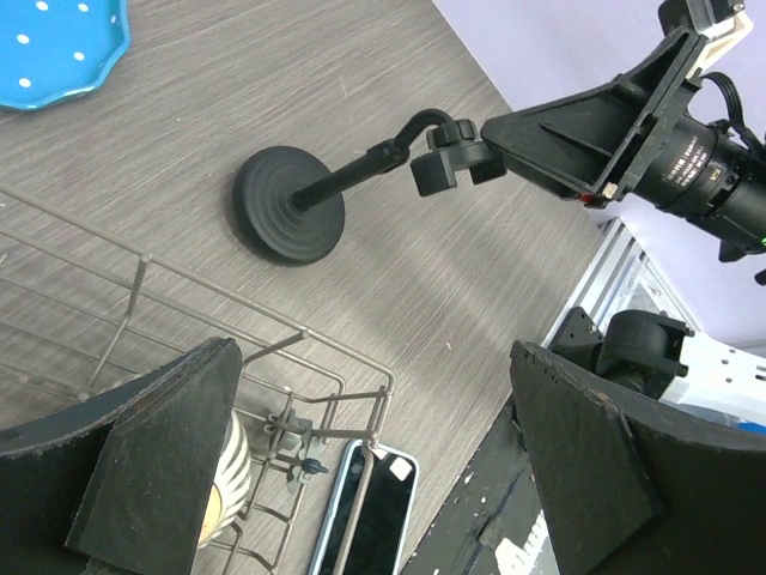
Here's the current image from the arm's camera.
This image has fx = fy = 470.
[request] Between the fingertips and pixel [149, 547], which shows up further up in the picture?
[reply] the fingertips
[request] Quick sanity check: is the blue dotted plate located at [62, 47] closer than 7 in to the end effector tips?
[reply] no
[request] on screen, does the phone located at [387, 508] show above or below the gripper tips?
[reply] below
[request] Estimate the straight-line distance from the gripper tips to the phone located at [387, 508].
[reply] 318 mm
